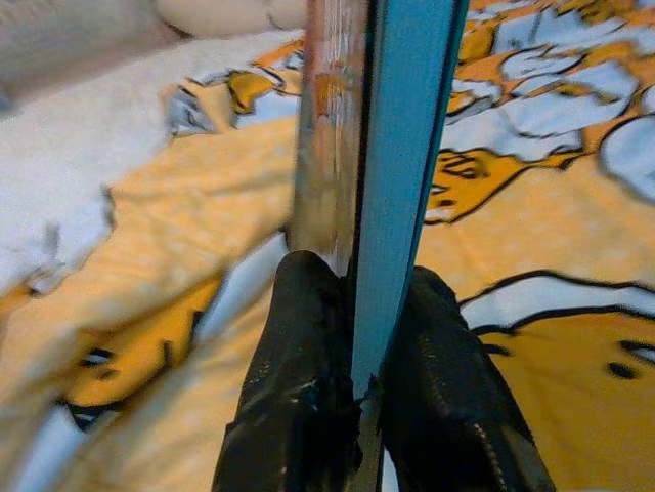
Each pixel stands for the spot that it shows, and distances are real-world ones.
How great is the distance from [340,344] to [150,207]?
35.4cm

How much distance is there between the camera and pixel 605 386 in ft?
0.627

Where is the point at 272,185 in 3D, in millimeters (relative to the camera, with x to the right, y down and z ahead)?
(-46, -50, 356)

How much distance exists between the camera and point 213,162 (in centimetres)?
39.8

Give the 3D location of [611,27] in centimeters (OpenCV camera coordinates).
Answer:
(42.9, -32.6, 62.3)

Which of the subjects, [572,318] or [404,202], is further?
[572,318]

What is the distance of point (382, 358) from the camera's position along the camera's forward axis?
0.069 metres

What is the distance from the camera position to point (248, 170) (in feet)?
1.214

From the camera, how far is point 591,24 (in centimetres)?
66.0

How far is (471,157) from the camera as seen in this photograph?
386mm

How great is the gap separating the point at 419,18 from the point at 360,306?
4.1 cm

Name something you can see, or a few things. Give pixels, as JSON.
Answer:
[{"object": "book", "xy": [373, 154]}]

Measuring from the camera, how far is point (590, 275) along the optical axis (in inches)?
9.45

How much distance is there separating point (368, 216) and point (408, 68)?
0.82 inches

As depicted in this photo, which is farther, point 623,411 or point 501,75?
point 501,75

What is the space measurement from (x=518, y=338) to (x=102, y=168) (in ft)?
2.086

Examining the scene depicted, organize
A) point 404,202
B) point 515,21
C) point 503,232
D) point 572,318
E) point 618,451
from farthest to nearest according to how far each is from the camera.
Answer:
point 515,21 > point 503,232 > point 572,318 > point 618,451 > point 404,202

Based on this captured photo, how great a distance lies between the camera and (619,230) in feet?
0.867
